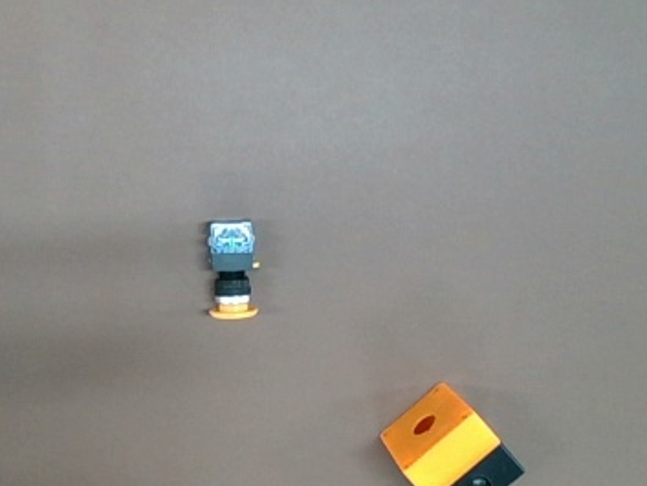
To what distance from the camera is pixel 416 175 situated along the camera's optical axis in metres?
0.587

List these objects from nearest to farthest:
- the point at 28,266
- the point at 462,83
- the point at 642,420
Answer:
the point at 28,266
the point at 462,83
the point at 642,420

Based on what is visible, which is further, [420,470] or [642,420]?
[642,420]

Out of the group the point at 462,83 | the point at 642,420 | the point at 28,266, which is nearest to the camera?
the point at 28,266

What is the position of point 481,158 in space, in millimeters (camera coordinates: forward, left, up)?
(594, -125, 68)

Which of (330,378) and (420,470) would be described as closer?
(420,470)

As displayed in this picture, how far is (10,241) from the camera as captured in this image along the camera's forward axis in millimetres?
540

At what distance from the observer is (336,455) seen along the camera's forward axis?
609mm

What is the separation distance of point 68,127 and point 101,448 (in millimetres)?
267

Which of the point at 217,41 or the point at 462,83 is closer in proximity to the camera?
the point at 217,41

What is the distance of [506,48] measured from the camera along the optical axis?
1.918 feet

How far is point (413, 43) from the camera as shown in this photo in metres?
0.572

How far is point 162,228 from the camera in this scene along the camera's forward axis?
55.9cm

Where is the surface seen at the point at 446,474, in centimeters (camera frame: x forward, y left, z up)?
(54.8, -9.1, -17.4)

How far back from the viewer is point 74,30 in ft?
1.729

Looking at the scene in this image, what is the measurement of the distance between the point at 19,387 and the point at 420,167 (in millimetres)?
374

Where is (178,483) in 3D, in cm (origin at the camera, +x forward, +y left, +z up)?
(59.0, 12.3, -20.4)

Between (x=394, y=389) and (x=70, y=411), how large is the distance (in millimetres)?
272

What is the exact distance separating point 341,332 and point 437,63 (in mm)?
229

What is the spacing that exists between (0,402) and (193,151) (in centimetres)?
26.2

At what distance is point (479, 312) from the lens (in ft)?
2.008

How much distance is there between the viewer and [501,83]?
1.929 ft

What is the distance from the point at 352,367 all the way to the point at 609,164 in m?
0.267
